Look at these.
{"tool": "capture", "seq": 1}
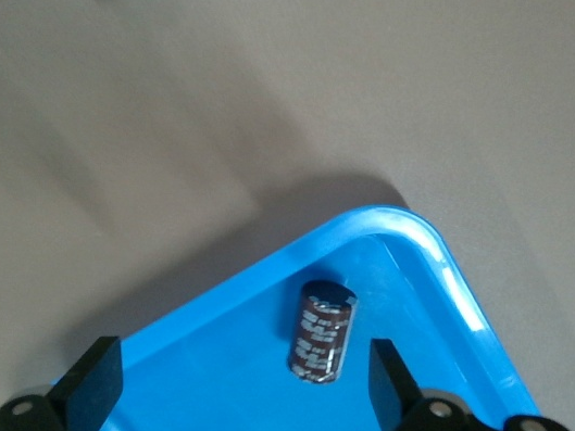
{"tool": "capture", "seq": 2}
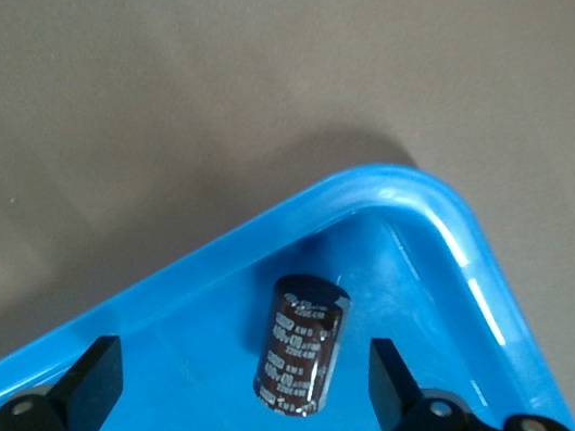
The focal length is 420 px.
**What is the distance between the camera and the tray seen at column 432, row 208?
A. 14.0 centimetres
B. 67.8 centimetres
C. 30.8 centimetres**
A. 14.0 centimetres

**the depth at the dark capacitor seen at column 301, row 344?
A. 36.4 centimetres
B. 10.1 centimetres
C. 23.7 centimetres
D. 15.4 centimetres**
D. 15.4 centimetres

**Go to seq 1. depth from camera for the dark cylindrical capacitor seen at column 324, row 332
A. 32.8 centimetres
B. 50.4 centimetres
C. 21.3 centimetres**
C. 21.3 centimetres

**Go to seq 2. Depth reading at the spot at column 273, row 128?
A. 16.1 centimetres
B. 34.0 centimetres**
A. 16.1 centimetres

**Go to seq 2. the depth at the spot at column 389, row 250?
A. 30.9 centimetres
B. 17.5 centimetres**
B. 17.5 centimetres

